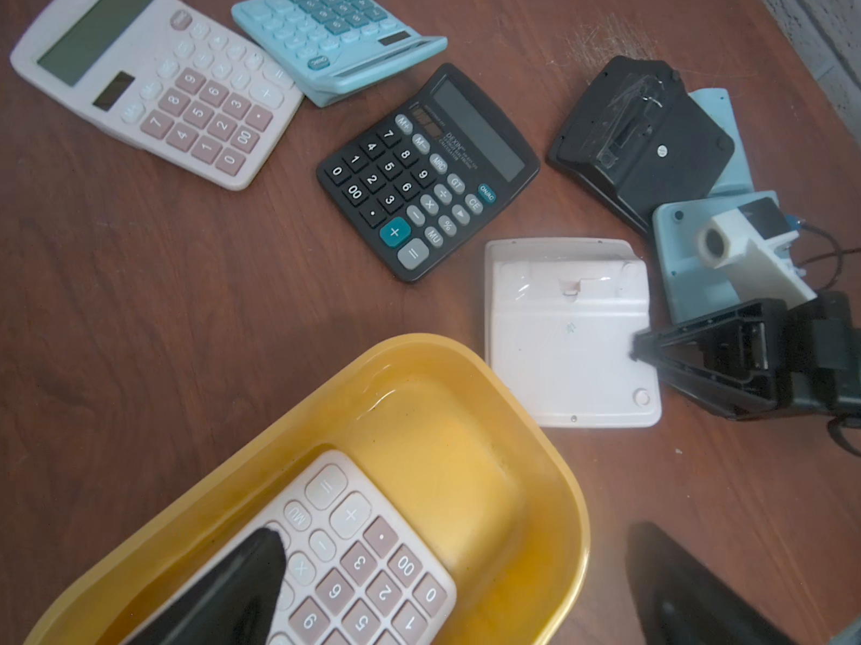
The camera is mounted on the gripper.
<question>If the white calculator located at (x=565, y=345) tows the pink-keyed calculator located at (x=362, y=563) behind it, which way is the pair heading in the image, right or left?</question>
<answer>Right</answer>
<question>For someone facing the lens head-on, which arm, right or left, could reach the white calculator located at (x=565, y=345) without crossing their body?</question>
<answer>Left</answer>
